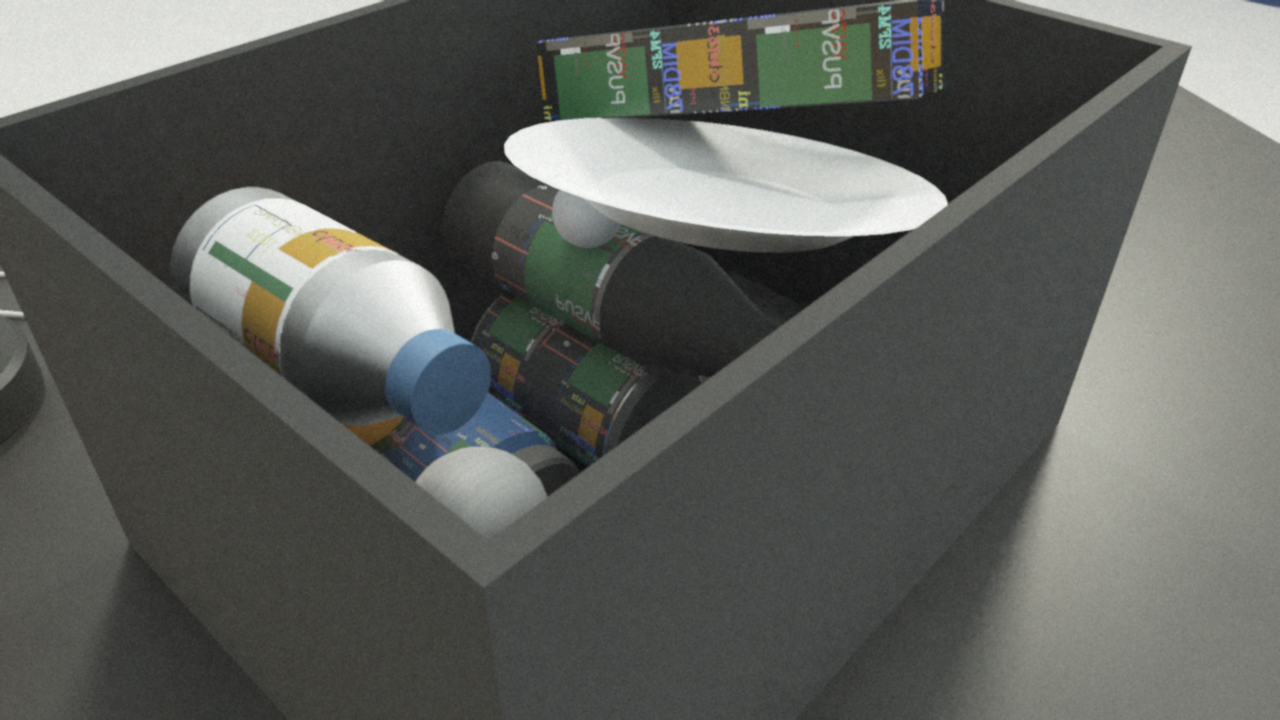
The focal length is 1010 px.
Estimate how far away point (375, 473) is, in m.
0.23
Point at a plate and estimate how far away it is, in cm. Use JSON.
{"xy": [724, 182], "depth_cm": 46.3}
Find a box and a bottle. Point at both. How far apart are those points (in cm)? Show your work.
Box: pixel (748, 63), depth ≈ 44.6 cm
Bottle: pixel (329, 311), depth ≈ 30.4 cm
Offset in the image plane ≈ 18.3 cm
Depth offset = 44.6 - 30.4 = 14.2 cm
Straight-line distance = √(offset in the image plane² + depth offset²) = √(18.3² + 14.2²) = 23.2 cm
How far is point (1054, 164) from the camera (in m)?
0.37
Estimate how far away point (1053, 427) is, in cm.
56.8
